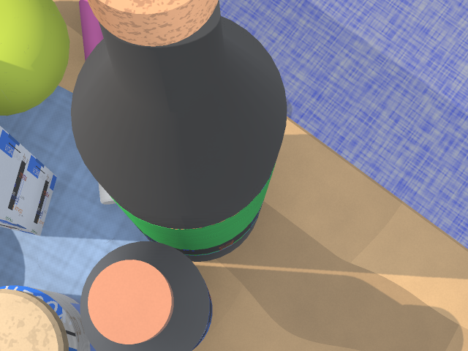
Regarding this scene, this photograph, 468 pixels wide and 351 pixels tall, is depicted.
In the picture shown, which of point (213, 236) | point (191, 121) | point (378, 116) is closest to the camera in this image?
point (191, 121)

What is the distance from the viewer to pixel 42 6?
1.319 feet

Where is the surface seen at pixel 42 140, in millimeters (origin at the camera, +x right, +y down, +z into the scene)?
(-116, -21, 448)

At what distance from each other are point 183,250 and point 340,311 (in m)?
0.11

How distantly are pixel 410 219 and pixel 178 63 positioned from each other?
0.973 feet

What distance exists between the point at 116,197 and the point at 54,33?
0.600 ft

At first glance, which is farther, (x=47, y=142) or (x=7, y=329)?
(x=47, y=142)

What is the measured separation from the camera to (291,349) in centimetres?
42.6

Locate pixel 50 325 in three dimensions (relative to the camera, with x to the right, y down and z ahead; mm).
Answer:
(-81, 66, 328)

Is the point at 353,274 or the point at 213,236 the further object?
the point at 353,274

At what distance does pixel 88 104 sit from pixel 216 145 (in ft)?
0.15

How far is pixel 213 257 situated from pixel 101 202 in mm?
74

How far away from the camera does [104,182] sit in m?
0.25

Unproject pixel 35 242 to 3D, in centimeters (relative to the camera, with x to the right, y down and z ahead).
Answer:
(-11.7, 3.9, 43.6)

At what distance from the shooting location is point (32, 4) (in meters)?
0.40

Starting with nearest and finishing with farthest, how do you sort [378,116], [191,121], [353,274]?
[191,121], [353,274], [378,116]

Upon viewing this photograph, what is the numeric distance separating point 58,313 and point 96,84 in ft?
0.51

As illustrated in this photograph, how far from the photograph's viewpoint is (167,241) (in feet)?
1.13

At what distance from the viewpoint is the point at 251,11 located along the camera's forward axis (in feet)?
3.98

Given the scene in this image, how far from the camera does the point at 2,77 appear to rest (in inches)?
15.39

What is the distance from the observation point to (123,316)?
0.868 ft

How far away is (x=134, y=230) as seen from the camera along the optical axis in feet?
1.44
